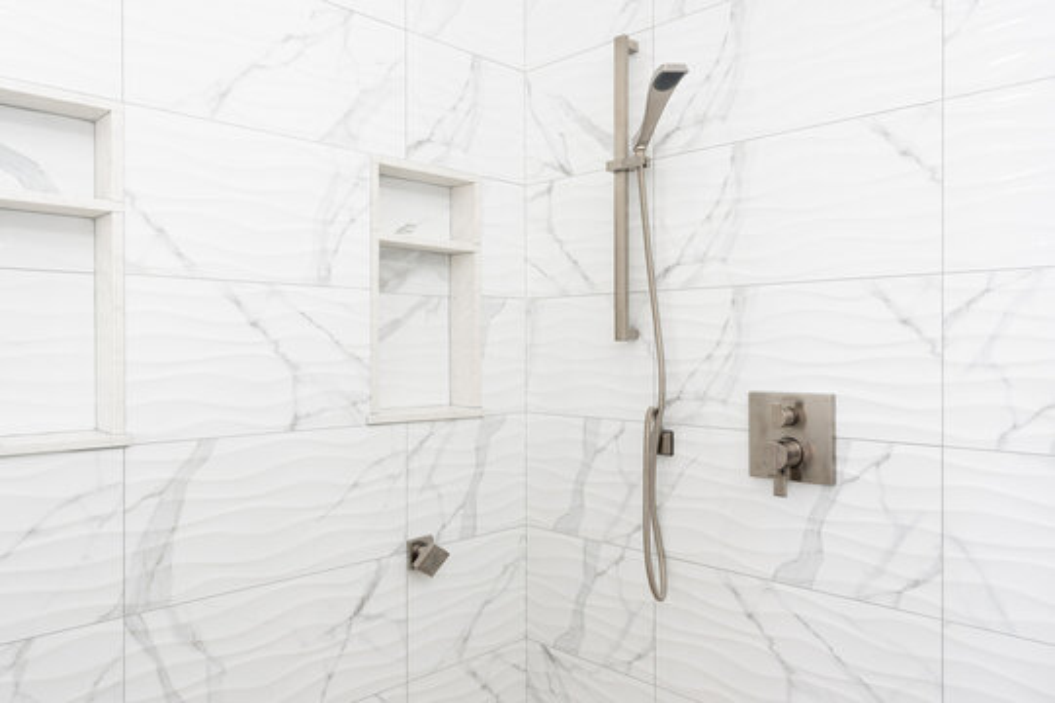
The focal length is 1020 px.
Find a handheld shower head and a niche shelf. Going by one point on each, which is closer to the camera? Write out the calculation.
Handheld shower head: at (657, 100), depth ≈ 187.5 cm
Niche shelf: at (424, 293), depth ≈ 223.8 cm
Depths: 187.5 < 223.8
Closer: handheld shower head
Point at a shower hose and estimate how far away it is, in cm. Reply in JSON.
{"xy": [653, 424], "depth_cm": 205.4}
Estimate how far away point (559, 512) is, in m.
2.29
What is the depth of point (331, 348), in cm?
199.3
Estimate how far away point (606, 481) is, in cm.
219.3
